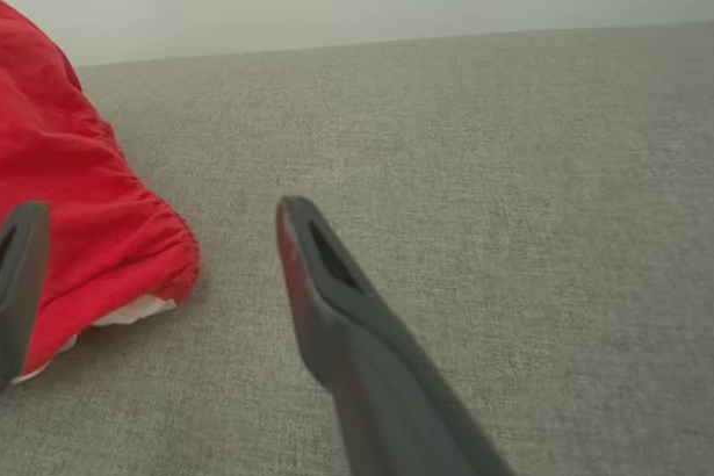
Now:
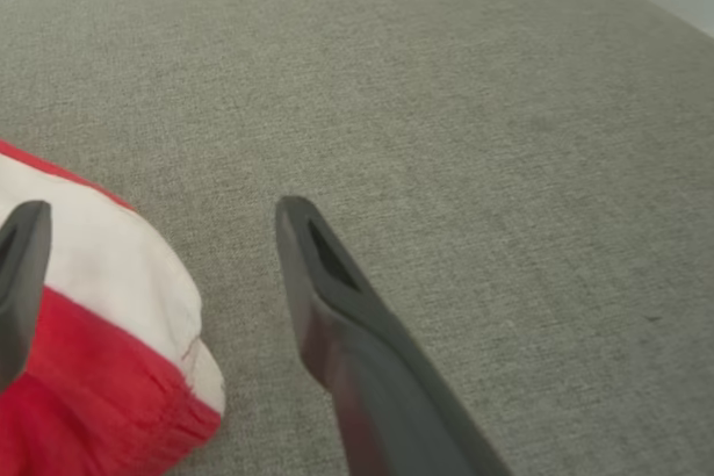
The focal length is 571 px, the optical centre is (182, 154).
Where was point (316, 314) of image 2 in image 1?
on the gripper
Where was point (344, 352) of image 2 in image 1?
on the gripper
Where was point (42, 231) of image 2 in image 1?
on the gripper
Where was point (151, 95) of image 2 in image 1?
out of view
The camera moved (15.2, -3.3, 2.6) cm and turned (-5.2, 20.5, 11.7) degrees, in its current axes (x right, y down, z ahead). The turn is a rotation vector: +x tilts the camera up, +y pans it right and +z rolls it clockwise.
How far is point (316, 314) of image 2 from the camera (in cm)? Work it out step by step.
Same point in image 1: it moves with the camera, so can't triangulate
Estimated depth ≈ 8.3 cm
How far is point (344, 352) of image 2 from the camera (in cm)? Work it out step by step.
Same point in image 1: it moves with the camera, so can't triangulate
Estimated depth ≈ 7.6 cm
